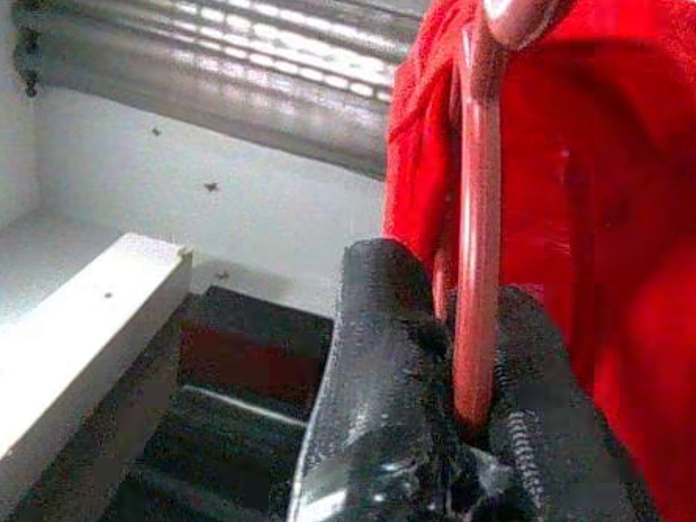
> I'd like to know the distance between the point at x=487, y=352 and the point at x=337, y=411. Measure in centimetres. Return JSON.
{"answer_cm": 1.7}
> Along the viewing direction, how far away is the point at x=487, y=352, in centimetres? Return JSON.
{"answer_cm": 6.5}
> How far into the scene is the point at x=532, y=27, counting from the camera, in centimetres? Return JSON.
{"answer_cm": 5.8}
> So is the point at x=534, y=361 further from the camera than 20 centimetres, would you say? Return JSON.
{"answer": false}
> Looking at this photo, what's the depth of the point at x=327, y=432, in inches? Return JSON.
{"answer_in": 2.4}
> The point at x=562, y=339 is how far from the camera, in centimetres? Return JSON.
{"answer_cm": 7.4}
